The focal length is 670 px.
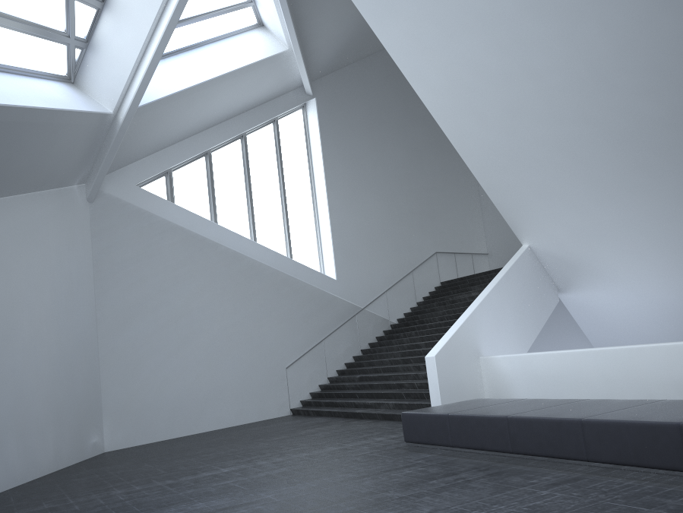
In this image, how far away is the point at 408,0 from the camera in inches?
472

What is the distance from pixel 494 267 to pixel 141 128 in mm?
15585

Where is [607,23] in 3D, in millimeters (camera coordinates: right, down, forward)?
(3891, -3402, 9728)

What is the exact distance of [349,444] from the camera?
1130cm

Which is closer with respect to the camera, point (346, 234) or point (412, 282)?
point (346, 234)

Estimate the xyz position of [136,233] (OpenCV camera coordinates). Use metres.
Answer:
(-4.90, -0.55, 16.25)

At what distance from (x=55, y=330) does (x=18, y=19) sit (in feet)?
18.9

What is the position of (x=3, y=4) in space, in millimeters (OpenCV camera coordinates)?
(-5164, -3844, 10412)

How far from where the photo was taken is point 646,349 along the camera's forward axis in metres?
10.6

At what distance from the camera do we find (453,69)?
13.0 m

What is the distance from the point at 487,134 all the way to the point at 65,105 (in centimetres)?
830

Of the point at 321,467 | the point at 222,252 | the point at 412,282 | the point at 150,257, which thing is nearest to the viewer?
the point at 321,467

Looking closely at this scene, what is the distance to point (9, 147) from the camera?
11142mm

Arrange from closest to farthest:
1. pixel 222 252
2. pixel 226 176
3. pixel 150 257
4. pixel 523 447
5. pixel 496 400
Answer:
pixel 523 447 → pixel 496 400 → pixel 150 257 → pixel 222 252 → pixel 226 176

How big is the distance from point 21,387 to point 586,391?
32.2 feet

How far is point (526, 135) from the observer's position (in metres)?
13.4

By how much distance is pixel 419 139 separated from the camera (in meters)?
24.9

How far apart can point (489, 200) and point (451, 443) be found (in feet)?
61.6

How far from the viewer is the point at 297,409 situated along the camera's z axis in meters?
18.1

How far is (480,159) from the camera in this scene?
15.3 metres

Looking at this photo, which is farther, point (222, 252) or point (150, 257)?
point (222, 252)

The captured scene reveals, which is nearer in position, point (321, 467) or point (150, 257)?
point (321, 467)

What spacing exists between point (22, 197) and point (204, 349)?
19.7ft
